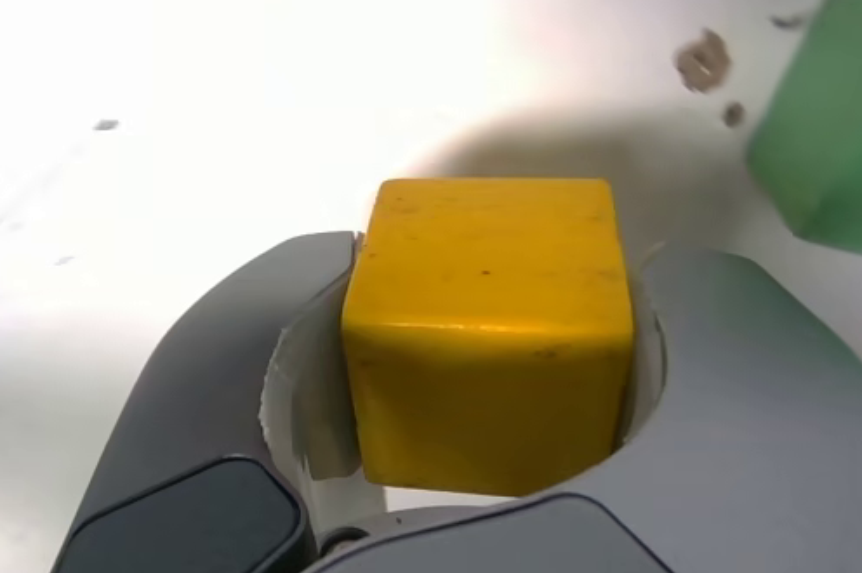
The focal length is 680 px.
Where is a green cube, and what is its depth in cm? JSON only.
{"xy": [854, 122], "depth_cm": 11.9}
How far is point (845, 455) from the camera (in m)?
0.064
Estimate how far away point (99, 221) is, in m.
0.199
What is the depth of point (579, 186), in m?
0.113
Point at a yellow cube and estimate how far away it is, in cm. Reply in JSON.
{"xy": [489, 327], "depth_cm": 9.2}
